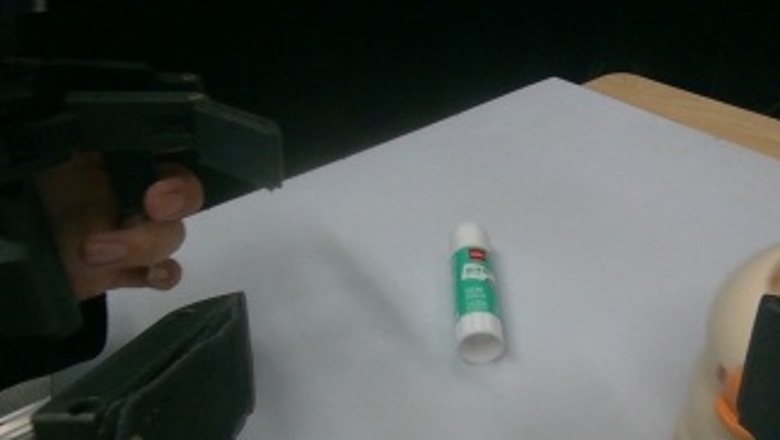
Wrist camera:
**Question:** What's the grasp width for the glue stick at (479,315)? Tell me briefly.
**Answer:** Roughly 2.2 cm.

